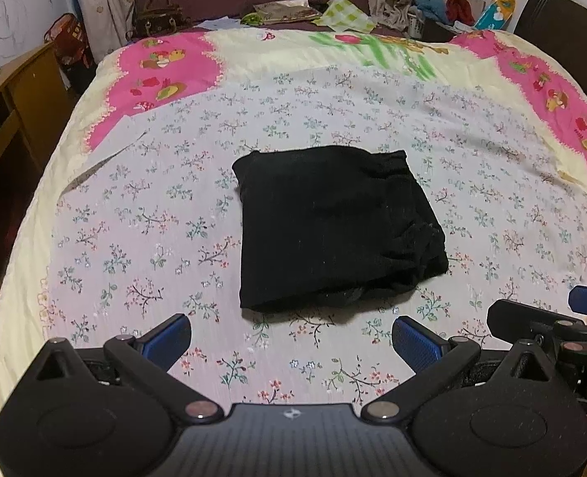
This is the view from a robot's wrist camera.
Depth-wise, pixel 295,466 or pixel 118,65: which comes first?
Pixel 295,466.

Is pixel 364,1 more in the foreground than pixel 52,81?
No.

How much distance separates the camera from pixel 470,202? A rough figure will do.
About 0.47 m.

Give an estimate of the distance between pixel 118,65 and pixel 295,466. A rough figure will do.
About 1.04 m.

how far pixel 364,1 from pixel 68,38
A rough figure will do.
About 2.00 m.

